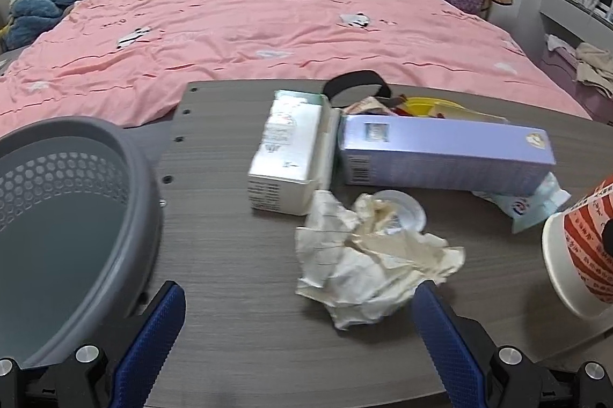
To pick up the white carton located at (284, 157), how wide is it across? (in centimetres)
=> 4.1 cm.
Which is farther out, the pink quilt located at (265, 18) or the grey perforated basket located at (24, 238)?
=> The pink quilt.
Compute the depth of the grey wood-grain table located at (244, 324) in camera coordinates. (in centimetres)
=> 17.0 cm.
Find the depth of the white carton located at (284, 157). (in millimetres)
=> 209 mm.
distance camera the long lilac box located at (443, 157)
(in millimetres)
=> 195 mm.
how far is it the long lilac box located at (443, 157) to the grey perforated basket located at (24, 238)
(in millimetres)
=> 420 mm.
